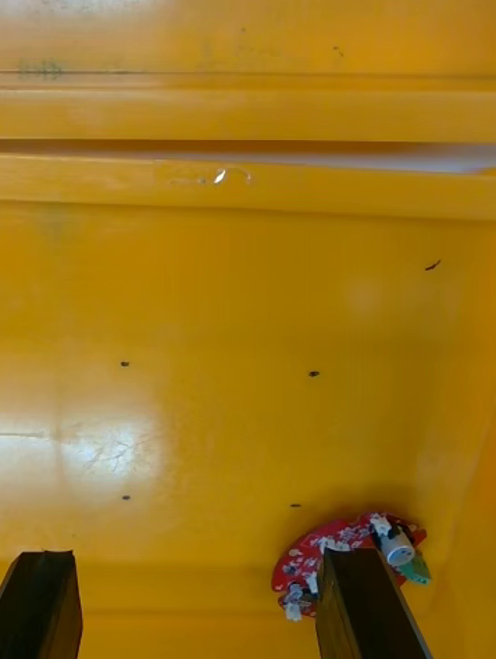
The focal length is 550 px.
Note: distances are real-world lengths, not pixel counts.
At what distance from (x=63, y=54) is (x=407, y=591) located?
35.4 cm

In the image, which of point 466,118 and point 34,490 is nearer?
point 466,118

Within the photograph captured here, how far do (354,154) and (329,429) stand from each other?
159mm

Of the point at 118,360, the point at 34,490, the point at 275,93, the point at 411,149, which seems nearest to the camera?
the point at 275,93

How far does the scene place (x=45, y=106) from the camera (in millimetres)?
156

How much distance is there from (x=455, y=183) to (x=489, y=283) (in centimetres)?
10.4

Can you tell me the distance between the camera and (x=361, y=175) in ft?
0.573

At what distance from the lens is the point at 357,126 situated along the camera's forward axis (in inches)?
6.62

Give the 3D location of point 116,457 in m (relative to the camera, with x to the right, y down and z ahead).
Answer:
(-0.071, 0.069, 0.291)

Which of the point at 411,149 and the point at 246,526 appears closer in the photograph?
the point at 411,149

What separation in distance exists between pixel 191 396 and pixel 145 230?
0.089 m

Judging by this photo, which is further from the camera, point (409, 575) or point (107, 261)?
point (409, 575)

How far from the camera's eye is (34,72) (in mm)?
208

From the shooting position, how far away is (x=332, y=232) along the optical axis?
249mm

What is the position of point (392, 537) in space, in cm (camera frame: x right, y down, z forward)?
(7.8, 11.4, 30.8)

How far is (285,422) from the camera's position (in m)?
0.291

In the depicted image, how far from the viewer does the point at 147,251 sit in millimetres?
244

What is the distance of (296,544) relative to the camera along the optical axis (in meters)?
0.310

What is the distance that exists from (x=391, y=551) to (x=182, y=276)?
0.618ft

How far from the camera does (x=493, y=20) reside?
0.219 meters

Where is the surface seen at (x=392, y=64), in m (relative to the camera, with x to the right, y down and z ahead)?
(0.058, -0.108, 0.222)

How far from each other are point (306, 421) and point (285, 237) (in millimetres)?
101

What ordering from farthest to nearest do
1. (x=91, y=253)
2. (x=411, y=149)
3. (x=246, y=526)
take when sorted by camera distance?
(x=246, y=526) > (x=91, y=253) > (x=411, y=149)
